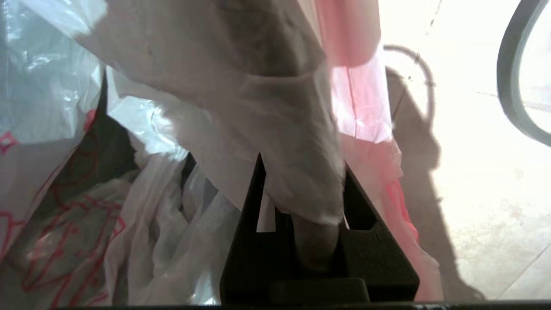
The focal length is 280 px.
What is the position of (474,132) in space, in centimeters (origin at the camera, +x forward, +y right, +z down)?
(35.7, 25.9, -3.0)

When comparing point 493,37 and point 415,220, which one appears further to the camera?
point 415,220

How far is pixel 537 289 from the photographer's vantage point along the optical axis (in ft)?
1.456

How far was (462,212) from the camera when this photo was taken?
1.366 ft

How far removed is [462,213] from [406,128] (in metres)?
0.179

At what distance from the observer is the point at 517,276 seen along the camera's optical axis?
0.454m

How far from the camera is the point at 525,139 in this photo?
35.8 centimetres

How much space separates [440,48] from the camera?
1.024ft

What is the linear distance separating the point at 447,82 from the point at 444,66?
20mm

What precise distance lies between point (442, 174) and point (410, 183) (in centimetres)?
4.4

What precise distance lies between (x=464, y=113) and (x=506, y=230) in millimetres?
222

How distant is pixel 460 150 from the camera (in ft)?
1.212

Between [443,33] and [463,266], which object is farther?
[463,266]

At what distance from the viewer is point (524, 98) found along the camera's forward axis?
328 millimetres

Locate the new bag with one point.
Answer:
(276, 129)

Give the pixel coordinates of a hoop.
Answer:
(503, 82)

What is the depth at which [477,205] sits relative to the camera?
0.409m

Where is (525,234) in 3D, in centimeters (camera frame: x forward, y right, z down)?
(42.5, 38.8, 12.3)
